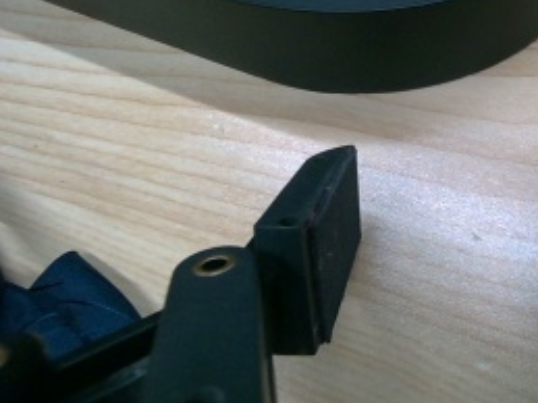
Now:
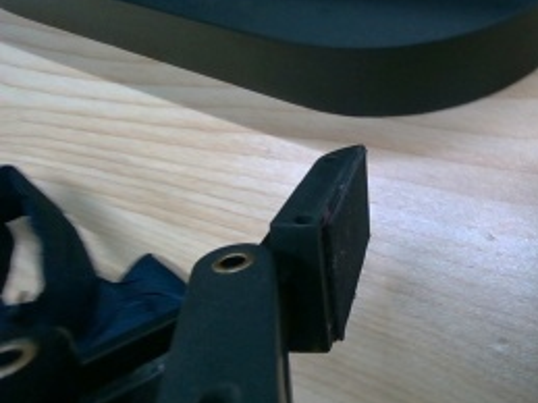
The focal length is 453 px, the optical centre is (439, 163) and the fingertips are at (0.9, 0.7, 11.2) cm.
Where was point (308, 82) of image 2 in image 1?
[267, 50]
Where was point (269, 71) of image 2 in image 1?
[224, 36]
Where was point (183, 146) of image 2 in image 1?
[119, 121]
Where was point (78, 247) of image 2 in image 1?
out of view
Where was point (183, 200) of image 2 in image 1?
[118, 186]
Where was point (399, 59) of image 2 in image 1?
[374, 27]
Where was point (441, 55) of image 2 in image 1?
[424, 24]
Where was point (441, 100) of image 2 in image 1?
[424, 76]
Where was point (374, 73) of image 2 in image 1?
[345, 43]
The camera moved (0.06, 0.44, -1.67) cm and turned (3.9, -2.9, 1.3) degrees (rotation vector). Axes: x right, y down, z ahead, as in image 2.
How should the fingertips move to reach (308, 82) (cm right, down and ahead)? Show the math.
Same point in image 1: (267, 50)
Lens distortion: small
With the camera's turn undone = (267, 50) rotated by (-3.9, 2.9, -1.3) degrees = (293, 87)
Disparity in x = 293 - 308 = -15 px
Pixels from centre = 293 - 439 = -146 px
Depth = (focal length * move right - pixels from centre * move ahead) / disparity = (453 * 0.06 - (-146) * (-1.67)) / (-15) = (27.18 - 243.82) / (-15) = -216.64 / (-15) = 14.4 cm
Right of the camera = (x - centre x) * depth / focal length = (308 - 439) * 14.4 / 453 = -4.2 cm
Down from the camera = (y - centre y) * depth / focal length = (82 - 163) * 14.4 / 453 = -2.6 cm
Offset = (right, down, depth) - fingertips = (-4.2, -2.6, 14.4) - (0.9, 0.7, 11.2) = (-5.1, -3.3, 3.2) cm
Between the fingers? no
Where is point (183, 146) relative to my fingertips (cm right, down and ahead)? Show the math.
Same point in image 1: (119, 121)
Lens distortion: small
With the camera's turn undone = (119, 121) rotated by (-3.9, 2.9, -1.3) degrees = (153, 160)
Disparity in x = 153 - 183 = -30 px
Pixels from centre = 153 - 439 = -286 px
Depth = (focal length * move right - pixels from centre * move ahead) / disparity = (453 * 0.06 - (-286) * (-1.67)) / (-30) = (27.18 - 477.62) / (-30) = -450.44 / (-30) = 15.0 cm
Right of the camera = (x - centre x) * depth / focal length = (183 - 439) * 15.0 / 453 = -8.5 cm
Down from the camera = (y - centre y) * depth / focal length = (146 - 163) * 15.0 / 453 = -0.6 cm
Offset = (right, down, depth) - fingertips = (-8.5, -0.6, 15.0) - (0.9, 0.7, 11.2) = (-9.4, -1.3, 3.8) cm
Between the fingers? no
